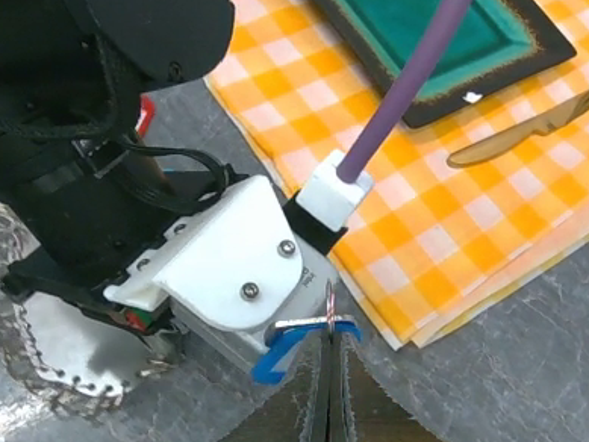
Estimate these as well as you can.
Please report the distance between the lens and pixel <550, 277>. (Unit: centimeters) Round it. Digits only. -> 44
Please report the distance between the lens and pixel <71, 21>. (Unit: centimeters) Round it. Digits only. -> 15
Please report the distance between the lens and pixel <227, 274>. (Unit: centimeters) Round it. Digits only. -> 18
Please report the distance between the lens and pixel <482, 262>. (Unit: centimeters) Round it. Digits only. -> 42
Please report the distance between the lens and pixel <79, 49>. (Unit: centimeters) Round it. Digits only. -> 16
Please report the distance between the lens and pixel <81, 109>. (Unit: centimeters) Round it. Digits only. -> 18
